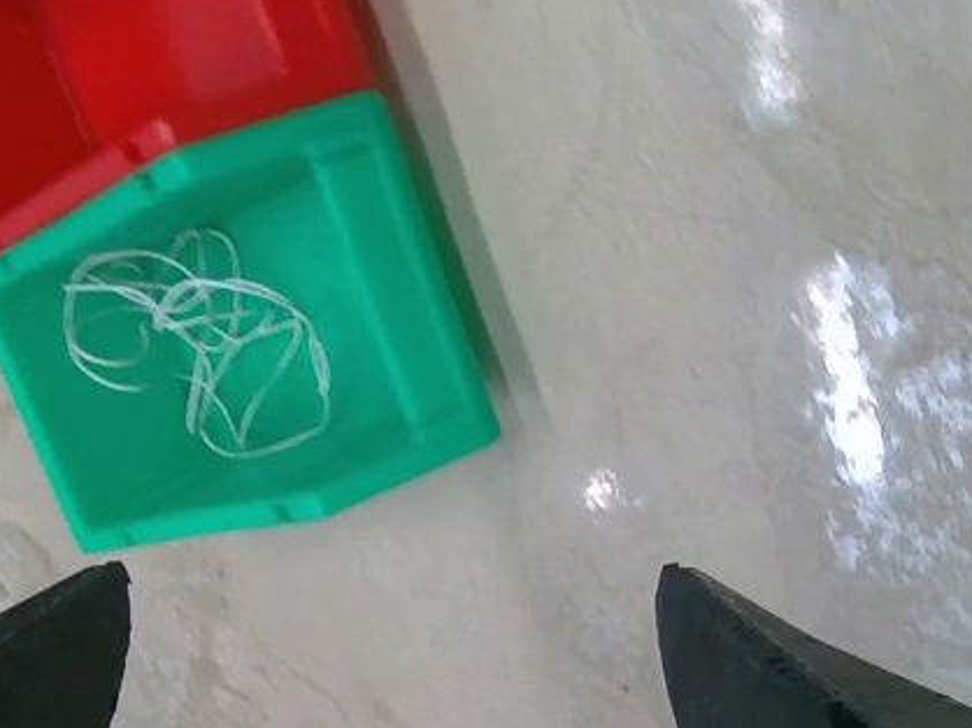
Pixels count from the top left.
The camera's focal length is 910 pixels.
1. How far to the side of the end effector does the red bin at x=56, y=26 lie?
a) 0.151 m to the right b) 0.151 m to the left
b
2. How much more forward travel do the fingers need to be level with the red bin?
a) 0.302 m b) 0.143 m
a
